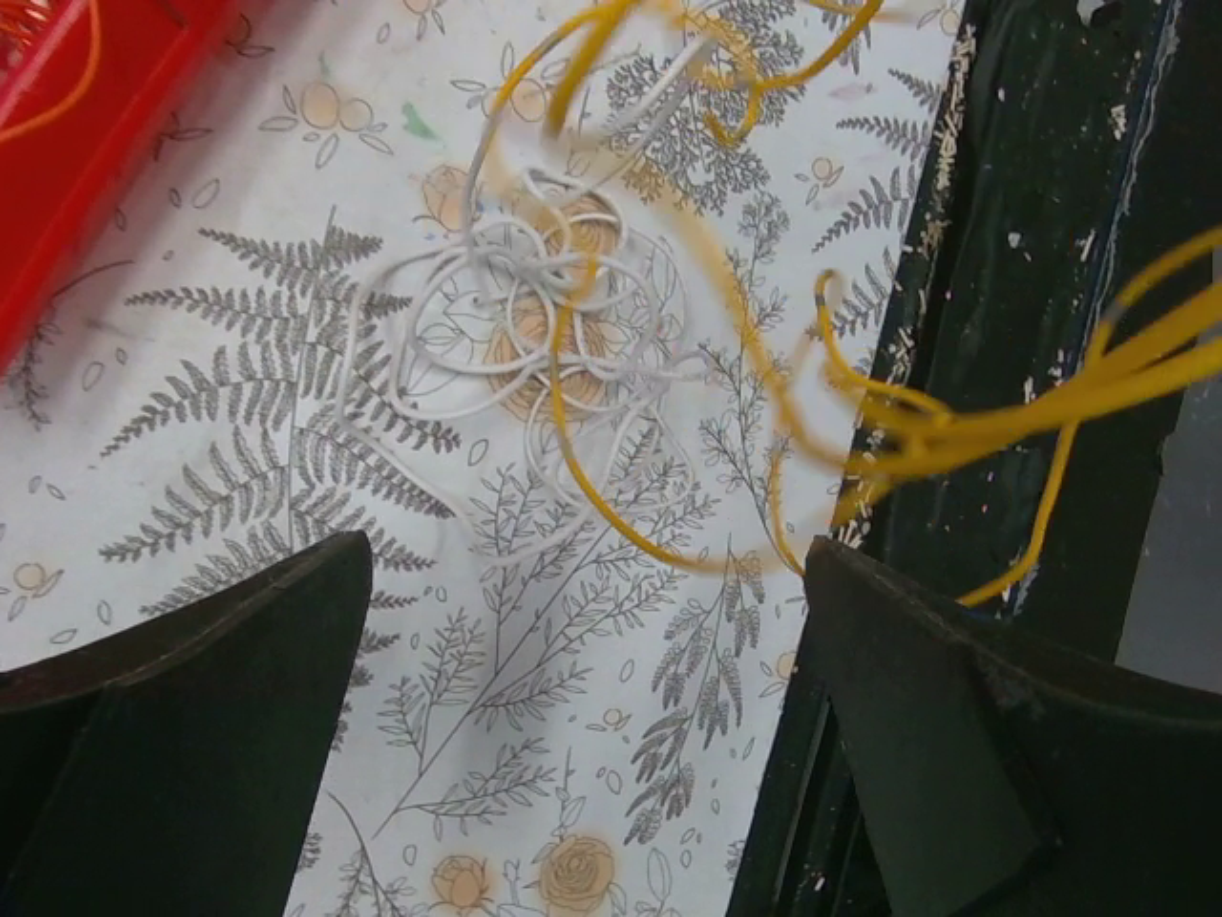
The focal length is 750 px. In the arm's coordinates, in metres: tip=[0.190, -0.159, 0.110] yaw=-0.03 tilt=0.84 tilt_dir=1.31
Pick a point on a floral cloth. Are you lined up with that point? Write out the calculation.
Floral cloth: pixel (558, 726)
Where the gripper would land if lowered straight down: (520, 502)
Error right in the picture ~ 0.013 m
Error up in the picture ~ -0.076 m
Picture right, in the arm's axes = (cos(yaw), sin(yaw)) = (cos(-0.03), sin(-0.03)) = (1.000, -0.030)
Picture up, in the arm's axes = (-sin(yaw), cos(yaw)) = (0.030, 1.000)
Move = error right * picture right + error up * picture up = 0.013 * (1.000, -0.030) + (-0.076) * (0.030, 1.000) = (0.011, -0.076) m
Target = tip + move = (0.190, -0.159) + (0.011, -0.076) = (0.201, -0.235) m
Distance to move = sqrt(0.011**2 + (-0.076)**2) = 0.077 m
Lined up (within 0.02 m)? 0.077 >= 0.02, so no
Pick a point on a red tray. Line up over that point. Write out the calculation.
Red tray: pixel (65, 172)
Where the gripper would land if lowered straight down: (520, 502)
Error right in the picture ~ -0.110 m
Error up in the picture ~ 0.083 m
Picture right, in the arm's axes = (cos(yaw), sin(yaw)) = (cos(-0.03), sin(-0.03)) = (1.000, -0.030)
Picture up, in the arm's axes = (-sin(yaw), cos(yaw)) = (0.030, 1.000)
Move = error right * picture right + error up * picture up = -0.110 * (1.000, -0.030) + 0.083 * (0.030, 1.000) = (-0.108, 0.086) m
Target = tip + move = (0.190, -0.159) + (-0.108, 0.086) = (0.082, -0.073) m
Distance to move = sqrt((-0.108)**2 + 0.086**2) = 0.138 m
Lined up before the move (within 0.02 m)? 0.138 >= 0.02, so no
